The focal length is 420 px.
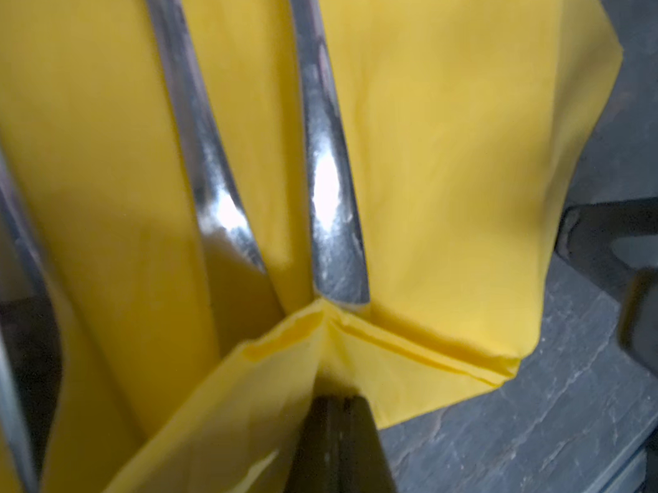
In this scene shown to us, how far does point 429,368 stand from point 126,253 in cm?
7.3

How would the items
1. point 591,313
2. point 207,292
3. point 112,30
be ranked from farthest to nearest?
1. point 591,313
2. point 207,292
3. point 112,30

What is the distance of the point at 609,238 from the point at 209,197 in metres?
0.117

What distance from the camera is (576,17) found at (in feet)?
0.348

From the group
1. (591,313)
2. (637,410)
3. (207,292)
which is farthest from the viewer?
(637,410)

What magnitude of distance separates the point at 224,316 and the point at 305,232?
21mm

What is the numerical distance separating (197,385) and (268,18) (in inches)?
2.48

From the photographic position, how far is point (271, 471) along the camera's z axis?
8.9 centimetres

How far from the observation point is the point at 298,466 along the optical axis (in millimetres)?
78

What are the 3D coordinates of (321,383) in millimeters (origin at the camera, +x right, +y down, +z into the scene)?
(-1, 26, 91)

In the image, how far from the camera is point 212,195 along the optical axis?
0.072 m

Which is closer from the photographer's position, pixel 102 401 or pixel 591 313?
pixel 102 401

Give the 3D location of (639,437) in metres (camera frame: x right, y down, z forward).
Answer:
(0.153, 0.086, 0.217)

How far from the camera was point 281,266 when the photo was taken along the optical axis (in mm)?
83

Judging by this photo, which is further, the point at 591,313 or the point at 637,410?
the point at 637,410

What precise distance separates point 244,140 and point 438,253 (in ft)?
0.171

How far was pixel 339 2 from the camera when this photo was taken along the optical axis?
7.1 cm

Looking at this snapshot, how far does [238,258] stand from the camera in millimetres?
78

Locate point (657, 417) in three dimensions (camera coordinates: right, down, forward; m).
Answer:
(0.167, 0.080, 0.223)

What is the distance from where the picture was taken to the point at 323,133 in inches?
3.03

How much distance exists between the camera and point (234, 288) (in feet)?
0.262

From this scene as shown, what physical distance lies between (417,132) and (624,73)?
0.090 meters
